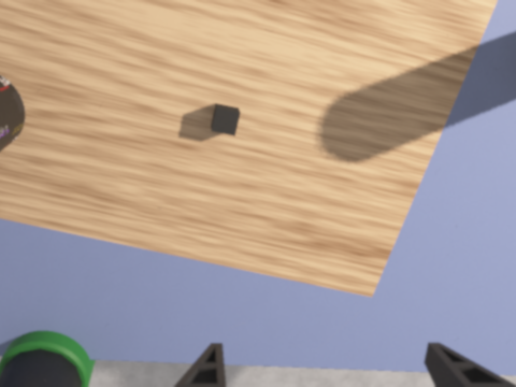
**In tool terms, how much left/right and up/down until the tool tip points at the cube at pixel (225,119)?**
1.7 centimetres to the left, 0.2 centimetres up

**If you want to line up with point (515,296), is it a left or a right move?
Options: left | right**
right

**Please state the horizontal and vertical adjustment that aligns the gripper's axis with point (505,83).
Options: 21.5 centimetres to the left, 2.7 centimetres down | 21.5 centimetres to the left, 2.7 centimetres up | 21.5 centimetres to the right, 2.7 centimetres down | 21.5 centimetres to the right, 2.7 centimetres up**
21.5 centimetres to the right, 2.7 centimetres up

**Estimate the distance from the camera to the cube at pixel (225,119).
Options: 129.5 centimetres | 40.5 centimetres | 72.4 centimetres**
40.5 centimetres

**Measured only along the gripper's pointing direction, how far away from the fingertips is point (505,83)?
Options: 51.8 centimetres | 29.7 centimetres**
29.7 centimetres

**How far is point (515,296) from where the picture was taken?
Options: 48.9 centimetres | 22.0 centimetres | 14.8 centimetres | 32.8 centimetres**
48.9 centimetres

